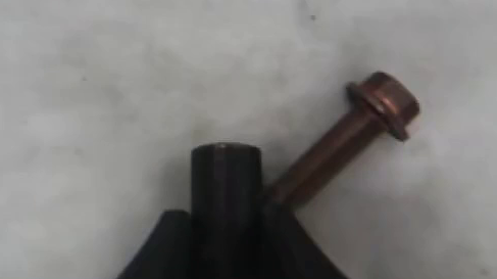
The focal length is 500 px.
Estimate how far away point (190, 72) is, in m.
0.134
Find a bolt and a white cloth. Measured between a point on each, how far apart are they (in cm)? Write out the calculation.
Bolt: at (338, 152), depth ≈ 12.9 cm
White cloth: at (51, 38), depth ≈ 12.9 cm
Gap across the image ≈ 7.9 cm
Depth gap = 12.9 − 12.9 = 0.0 cm
Straight-line distance = √(gap across the image² + depth gap²) = √(7.9² + 0.0²) = 7.9 cm
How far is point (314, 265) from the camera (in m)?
0.089
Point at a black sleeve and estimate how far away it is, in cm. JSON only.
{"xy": [226, 185], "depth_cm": 11.5}
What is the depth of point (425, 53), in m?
0.142
